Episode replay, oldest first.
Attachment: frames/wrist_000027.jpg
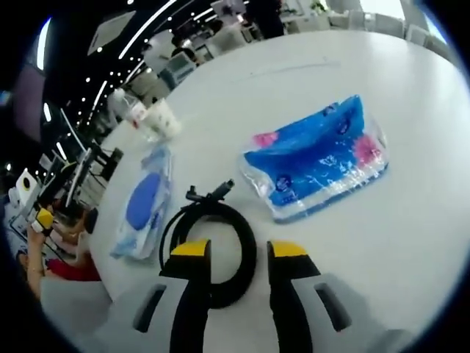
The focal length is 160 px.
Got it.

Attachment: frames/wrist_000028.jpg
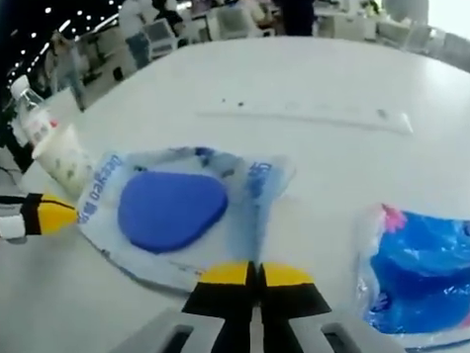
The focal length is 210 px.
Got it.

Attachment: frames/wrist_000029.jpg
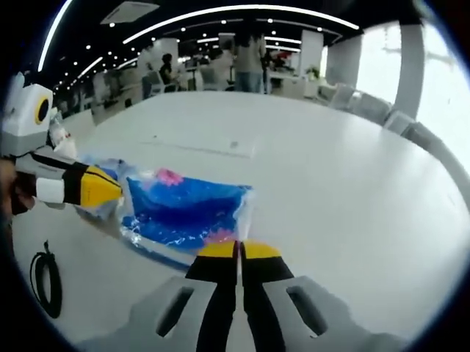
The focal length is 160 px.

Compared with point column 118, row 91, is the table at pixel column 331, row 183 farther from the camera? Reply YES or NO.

NO

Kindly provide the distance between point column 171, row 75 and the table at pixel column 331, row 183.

293.2cm

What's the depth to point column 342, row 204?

18.0cm

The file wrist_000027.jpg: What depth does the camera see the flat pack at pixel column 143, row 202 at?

21.3cm

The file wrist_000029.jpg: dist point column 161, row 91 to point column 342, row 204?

292.1cm

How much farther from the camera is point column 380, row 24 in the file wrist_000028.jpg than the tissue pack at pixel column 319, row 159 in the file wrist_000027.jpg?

155.1cm

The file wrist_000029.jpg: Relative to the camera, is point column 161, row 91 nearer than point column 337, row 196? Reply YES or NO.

NO

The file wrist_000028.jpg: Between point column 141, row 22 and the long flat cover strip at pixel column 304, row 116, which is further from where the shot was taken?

Point column 141, row 22

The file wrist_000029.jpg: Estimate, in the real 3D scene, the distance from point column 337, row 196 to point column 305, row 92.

291.4cm

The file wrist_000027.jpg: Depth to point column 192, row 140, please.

27.1cm

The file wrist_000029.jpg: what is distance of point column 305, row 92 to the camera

241.8cm

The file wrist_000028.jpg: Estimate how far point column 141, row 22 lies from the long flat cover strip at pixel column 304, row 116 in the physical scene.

346.8cm

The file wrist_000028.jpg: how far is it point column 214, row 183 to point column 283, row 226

6.4cm

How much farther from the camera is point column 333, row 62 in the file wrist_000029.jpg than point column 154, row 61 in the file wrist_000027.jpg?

96.4cm

